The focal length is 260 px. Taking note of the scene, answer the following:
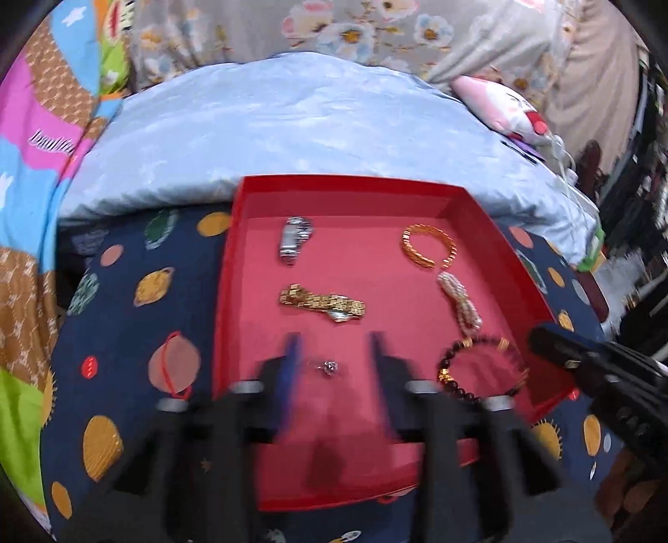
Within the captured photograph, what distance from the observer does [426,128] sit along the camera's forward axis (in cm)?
43.6

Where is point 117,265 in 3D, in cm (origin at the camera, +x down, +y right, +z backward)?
(-0.6, -21.8, -18.9)

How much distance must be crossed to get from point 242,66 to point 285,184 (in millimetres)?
793

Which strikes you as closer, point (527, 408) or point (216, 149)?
point (527, 408)

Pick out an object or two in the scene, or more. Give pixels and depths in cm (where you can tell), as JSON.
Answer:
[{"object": "silver watch", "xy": [294, 240], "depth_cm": 21.5}, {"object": "pale blue quilt", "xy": [313, 125], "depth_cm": 33.4}, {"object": "dark bead bracelet", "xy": [480, 368]}, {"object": "pearl bracelet", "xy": [459, 304]}, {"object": "red tray", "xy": [234, 259]}, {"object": "gold watch", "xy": [322, 302], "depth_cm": 18.8}]

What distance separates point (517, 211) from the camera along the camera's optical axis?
13.28 inches

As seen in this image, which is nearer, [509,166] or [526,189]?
[526,189]

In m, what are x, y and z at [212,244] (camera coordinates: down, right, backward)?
(-0.025, -0.113, -0.220)

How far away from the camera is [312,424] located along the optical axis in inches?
5.41

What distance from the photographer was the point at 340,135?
323 millimetres

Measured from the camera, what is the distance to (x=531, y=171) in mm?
472

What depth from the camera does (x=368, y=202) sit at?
255 millimetres

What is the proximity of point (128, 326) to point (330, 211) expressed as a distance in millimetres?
217

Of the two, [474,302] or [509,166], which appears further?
[509,166]

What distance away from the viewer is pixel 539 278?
256 millimetres

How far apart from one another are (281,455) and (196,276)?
15.3cm

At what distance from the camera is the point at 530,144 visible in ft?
2.257

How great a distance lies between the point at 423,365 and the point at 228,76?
2.823 feet
